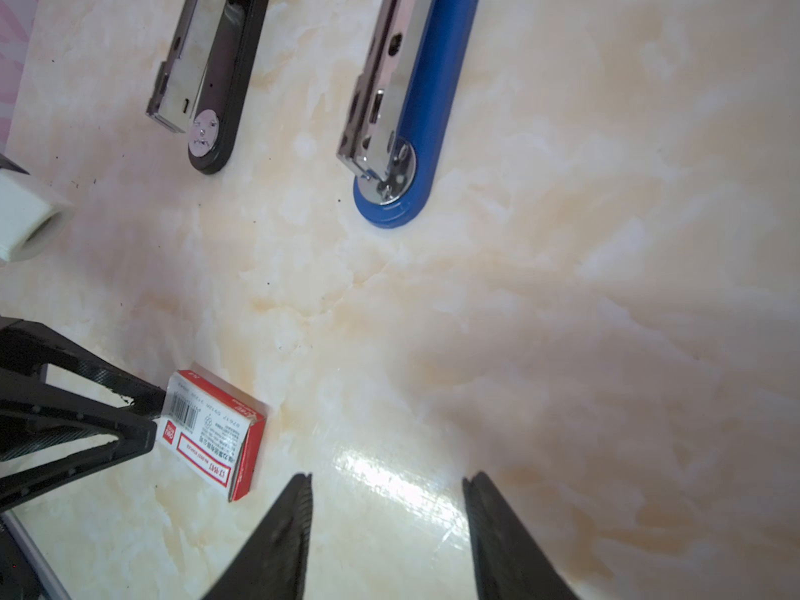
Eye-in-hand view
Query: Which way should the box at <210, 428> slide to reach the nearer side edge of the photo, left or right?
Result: left
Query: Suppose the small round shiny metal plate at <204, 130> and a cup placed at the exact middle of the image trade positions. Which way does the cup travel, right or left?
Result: left
